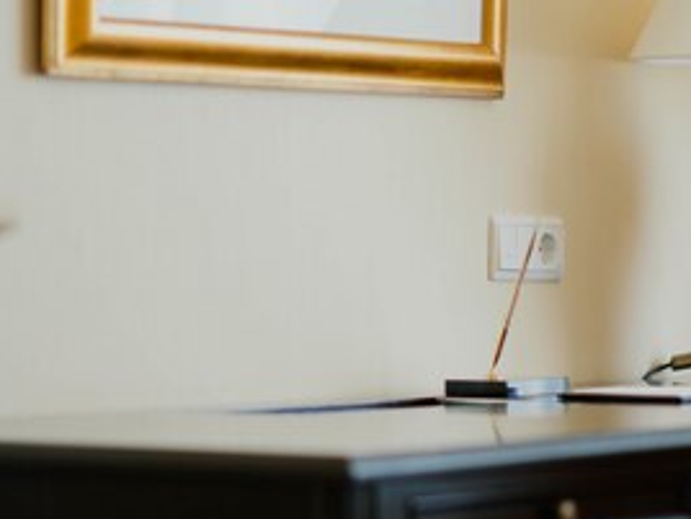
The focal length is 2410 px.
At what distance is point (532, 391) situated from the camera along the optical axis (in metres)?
2.76

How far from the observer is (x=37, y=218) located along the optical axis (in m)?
2.51

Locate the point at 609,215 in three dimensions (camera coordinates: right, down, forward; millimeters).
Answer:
(355, -59, 3217)

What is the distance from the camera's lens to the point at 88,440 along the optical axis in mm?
2176

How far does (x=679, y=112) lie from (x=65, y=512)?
1453mm

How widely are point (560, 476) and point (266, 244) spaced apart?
660 millimetres

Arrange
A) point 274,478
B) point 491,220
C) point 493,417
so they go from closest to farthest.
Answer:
point 274,478 → point 493,417 → point 491,220

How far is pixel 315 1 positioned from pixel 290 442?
809mm

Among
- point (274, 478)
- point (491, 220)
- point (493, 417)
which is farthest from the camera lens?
point (491, 220)

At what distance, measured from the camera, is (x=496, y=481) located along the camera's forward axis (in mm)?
2122

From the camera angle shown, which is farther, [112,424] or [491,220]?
[491,220]

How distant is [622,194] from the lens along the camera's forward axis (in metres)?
3.24

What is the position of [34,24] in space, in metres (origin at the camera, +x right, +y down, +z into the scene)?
(-0.32, -0.24, 2.50)

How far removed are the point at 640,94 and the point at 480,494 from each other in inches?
50.2

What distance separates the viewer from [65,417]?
8.15 feet

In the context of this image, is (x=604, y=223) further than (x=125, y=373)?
Yes

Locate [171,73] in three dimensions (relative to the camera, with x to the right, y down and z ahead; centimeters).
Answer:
(-19, -20, 261)

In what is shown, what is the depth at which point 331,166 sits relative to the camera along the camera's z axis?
2.81 metres

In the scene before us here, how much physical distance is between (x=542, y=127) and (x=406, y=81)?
296 millimetres

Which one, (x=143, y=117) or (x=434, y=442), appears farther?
(x=143, y=117)

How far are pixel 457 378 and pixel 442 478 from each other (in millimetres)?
934

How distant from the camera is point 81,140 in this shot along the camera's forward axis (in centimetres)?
255

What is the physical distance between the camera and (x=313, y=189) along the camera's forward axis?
9.16 ft
